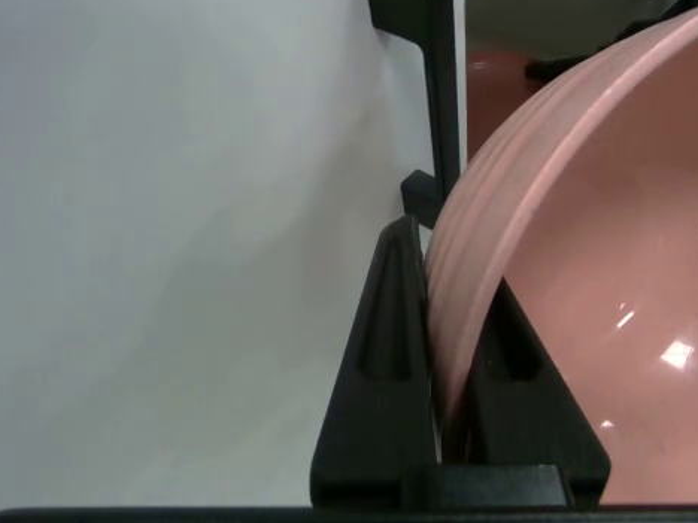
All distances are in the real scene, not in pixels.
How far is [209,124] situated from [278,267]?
5.7cm

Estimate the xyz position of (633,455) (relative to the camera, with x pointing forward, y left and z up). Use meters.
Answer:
(0.142, -0.087, -0.060)

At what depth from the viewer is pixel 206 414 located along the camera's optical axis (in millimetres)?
185

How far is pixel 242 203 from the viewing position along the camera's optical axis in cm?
15.2

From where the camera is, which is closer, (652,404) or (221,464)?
(652,404)

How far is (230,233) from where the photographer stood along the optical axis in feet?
0.51

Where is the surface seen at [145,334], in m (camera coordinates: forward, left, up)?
(0.150, 0.059, -0.022)

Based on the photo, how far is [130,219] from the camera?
0.429 ft

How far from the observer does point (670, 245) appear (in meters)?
0.14

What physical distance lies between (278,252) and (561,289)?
0.09 meters

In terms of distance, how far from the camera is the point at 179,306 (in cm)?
15.4

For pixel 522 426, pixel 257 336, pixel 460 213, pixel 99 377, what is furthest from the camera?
pixel 257 336

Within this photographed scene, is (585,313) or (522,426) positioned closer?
(522,426)

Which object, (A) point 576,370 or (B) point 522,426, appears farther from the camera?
(A) point 576,370

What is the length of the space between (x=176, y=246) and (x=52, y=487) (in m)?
0.08

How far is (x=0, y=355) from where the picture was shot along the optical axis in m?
0.12

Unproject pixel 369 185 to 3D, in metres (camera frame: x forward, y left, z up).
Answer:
(0.189, -0.008, 0.029)

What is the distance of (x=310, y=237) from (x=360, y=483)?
11.9 centimetres

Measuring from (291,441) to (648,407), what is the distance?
0.16 m

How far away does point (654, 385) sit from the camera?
0.484 feet

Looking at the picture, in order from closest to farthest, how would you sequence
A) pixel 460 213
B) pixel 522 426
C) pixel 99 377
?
pixel 522 426
pixel 460 213
pixel 99 377

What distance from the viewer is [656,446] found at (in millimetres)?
143

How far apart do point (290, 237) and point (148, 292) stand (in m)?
0.05
